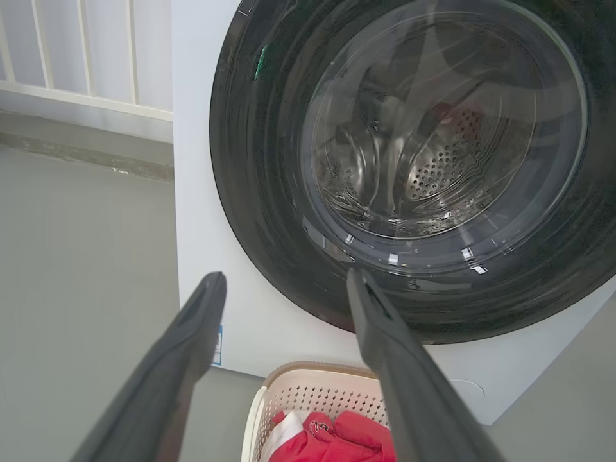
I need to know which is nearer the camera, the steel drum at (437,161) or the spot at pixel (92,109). the steel drum at (437,161)
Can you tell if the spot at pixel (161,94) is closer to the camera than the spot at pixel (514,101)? no
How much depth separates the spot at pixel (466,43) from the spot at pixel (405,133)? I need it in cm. about 6.1 cm
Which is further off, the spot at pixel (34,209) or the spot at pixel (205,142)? the spot at pixel (34,209)
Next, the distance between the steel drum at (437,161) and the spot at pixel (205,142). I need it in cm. about 27.1 cm
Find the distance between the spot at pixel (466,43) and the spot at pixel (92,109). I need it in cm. about 136.6 cm
